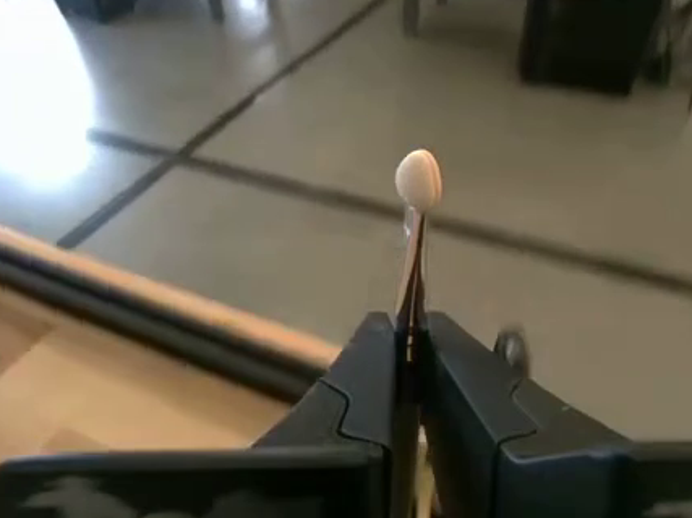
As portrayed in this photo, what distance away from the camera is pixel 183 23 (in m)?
3.073

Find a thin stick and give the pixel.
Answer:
(414, 271)

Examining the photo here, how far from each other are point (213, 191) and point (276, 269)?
474mm

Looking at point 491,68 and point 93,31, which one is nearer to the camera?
point 491,68

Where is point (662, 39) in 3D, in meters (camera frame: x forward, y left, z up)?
(2.335, -1.455, 1.010)

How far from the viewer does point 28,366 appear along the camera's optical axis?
290 millimetres

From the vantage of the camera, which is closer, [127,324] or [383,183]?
[127,324]

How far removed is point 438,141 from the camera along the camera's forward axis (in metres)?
1.993

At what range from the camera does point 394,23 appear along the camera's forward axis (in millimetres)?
2868

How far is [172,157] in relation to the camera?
2020 millimetres

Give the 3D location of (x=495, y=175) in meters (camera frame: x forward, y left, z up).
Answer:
(1.818, -0.522, 0.292)

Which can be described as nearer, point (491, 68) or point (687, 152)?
point (687, 152)

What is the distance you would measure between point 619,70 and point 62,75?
261.9 centimetres

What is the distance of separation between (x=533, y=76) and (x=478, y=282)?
1.317 metres

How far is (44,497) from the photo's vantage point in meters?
0.034

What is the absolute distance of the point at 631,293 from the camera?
139.9 cm

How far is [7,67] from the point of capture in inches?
108.73

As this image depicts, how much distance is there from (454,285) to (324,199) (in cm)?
54.7
